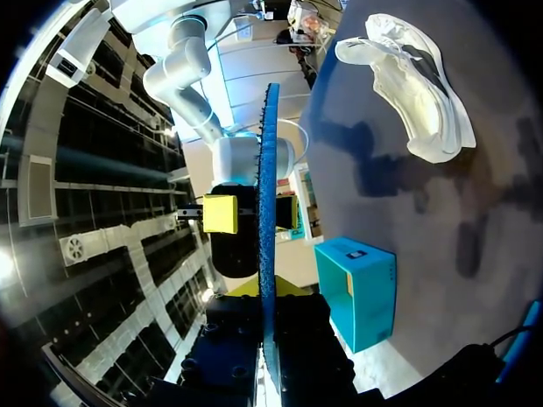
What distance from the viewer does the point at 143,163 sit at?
4304 mm

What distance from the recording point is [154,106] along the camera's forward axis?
471.1 cm

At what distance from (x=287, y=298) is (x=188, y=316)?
6.62 metres

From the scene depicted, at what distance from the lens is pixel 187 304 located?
16.448 feet

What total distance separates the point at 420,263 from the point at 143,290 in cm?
509.5

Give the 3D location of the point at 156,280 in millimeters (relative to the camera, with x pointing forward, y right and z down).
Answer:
(3976, -3096, 2070)

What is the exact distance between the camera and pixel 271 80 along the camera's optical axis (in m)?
2.12

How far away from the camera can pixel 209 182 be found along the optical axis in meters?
2.21

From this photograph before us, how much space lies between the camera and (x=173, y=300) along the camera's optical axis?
4.41 m

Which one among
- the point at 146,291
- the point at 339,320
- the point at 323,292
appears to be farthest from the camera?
the point at 146,291

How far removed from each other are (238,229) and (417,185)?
1.131 ft

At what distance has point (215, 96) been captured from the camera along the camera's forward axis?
5.420 ft

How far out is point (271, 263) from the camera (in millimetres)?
81

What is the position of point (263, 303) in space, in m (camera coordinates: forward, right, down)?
(0.079, -0.004, 0.048)

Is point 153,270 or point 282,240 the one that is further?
point 153,270

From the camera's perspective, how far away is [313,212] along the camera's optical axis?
1878 millimetres

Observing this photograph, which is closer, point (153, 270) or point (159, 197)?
point (153, 270)

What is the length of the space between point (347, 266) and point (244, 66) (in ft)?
8.84

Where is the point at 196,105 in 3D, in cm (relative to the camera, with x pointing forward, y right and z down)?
(47.3, -22.6, -29.9)

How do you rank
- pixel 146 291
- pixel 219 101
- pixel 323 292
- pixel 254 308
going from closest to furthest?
pixel 254 308
pixel 323 292
pixel 219 101
pixel 146 291

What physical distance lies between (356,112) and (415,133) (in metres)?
0.30

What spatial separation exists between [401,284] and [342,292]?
43.4 centimetres
